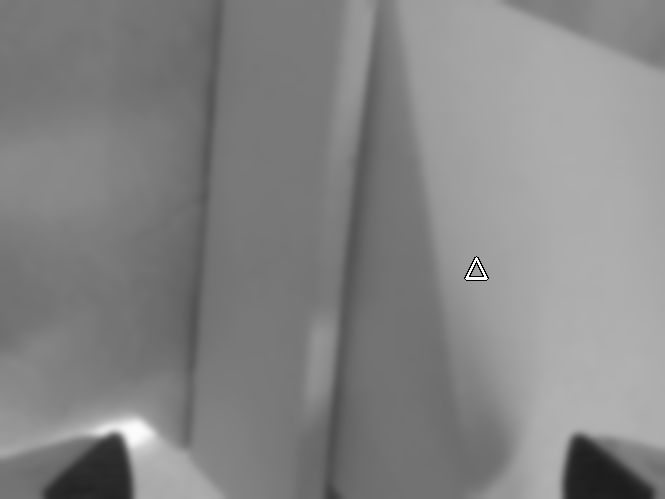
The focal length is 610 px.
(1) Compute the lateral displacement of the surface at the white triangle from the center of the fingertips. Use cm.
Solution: 2.1 right
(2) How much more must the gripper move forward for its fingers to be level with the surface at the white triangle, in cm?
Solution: 2.1
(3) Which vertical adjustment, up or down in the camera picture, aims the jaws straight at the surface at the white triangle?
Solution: up
